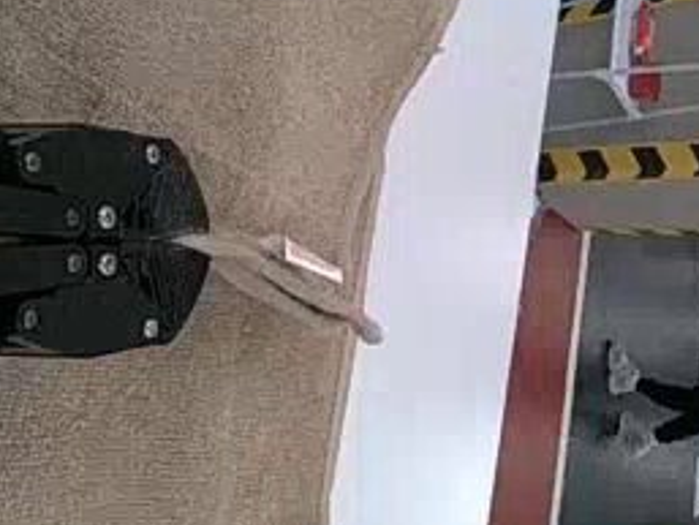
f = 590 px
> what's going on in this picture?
a black gripper is pinching a bit of brown cloth with a small white tag on it, with a white surface and someone's feet further back.
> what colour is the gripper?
black
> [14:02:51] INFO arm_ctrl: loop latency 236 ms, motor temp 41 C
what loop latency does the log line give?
236 ms
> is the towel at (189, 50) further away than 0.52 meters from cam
no
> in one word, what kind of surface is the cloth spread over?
table
